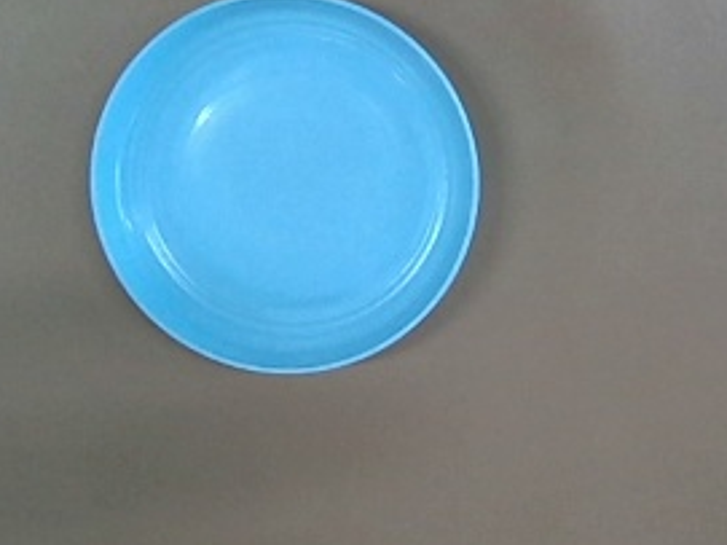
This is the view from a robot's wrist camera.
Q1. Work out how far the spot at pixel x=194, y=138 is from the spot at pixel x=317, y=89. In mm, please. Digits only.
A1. 70

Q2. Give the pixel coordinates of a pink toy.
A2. not visible

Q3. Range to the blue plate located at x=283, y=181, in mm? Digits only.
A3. 565

